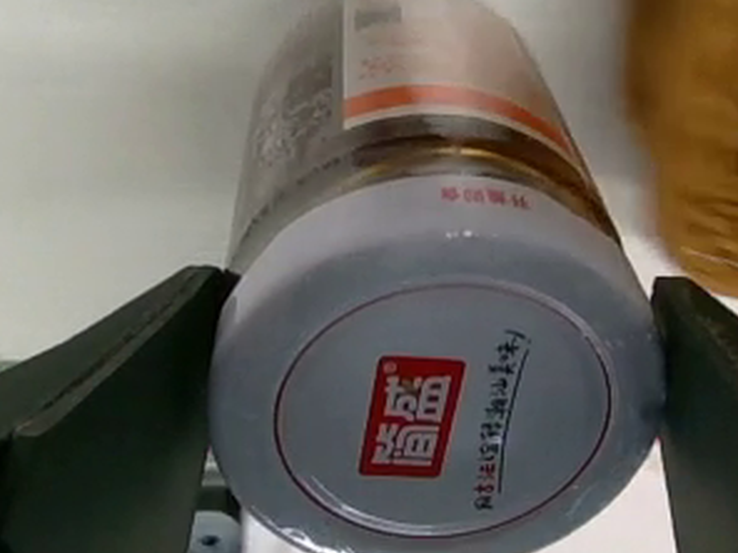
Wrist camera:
Could you estimate how far point (671, 295) is from the camera?
Approx. 12.4 cm
I'd like to know which is nearer the camera: point (33, 434) or point (48, 245).
Point (33, 434)
How far apart, point to point, are point (48, 245) and point (671, 295)?
Approx. 19.1 cm
Let me know the depth of point (345, 462).
Approx. 12.0 cm
Less than 21 cm between the lens and point (529, 320)? Reply YES or NO.
YES
